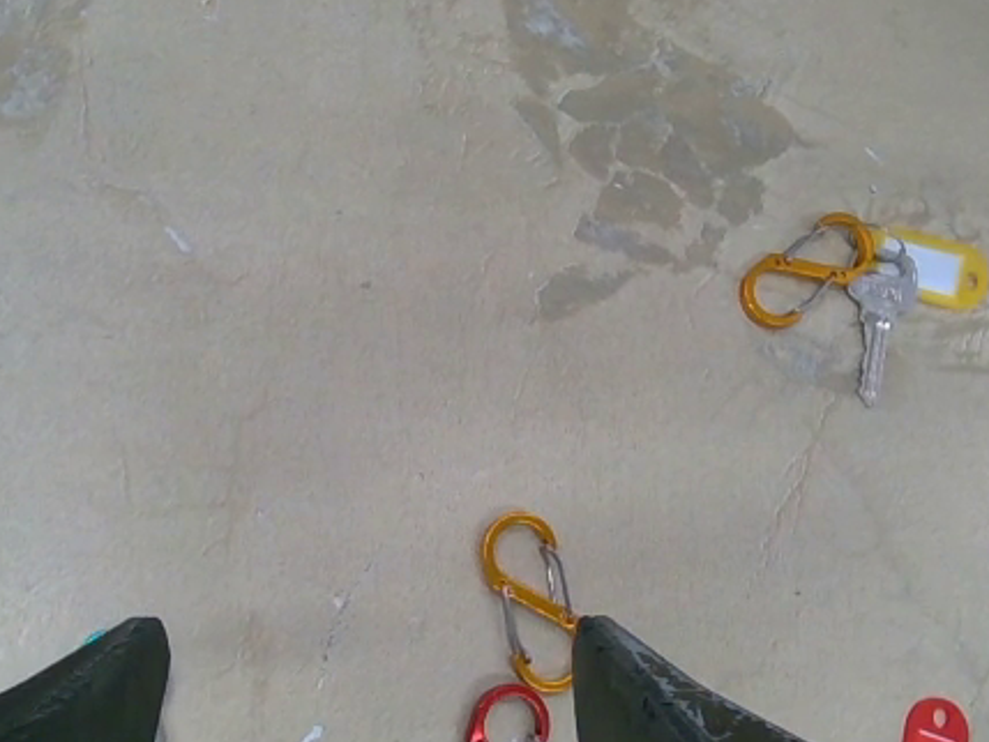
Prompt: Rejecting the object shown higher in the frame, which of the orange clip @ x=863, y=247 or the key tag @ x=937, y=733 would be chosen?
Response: the key tag

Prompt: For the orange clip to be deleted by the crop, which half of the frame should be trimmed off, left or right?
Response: right

